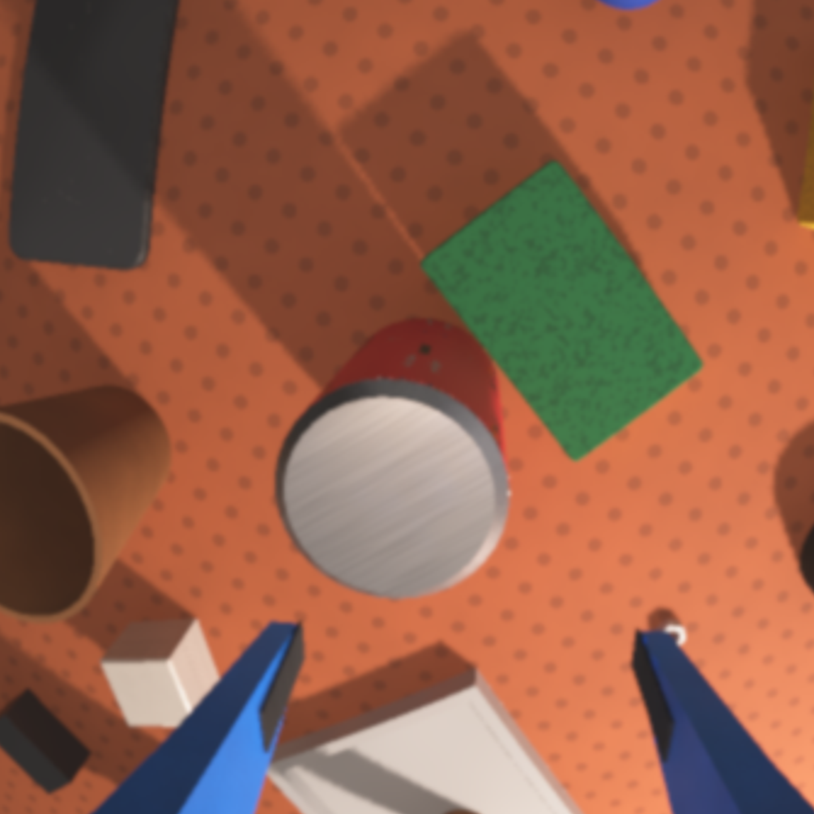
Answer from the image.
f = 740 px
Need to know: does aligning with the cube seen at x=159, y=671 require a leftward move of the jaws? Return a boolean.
True
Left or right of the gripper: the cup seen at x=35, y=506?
Left
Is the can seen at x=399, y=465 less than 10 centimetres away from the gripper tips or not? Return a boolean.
True
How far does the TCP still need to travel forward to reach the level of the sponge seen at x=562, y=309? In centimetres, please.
14.0 centimetres
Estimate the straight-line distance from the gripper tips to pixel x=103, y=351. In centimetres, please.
24.8 centimetres
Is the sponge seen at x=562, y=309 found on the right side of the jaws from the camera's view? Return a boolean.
True
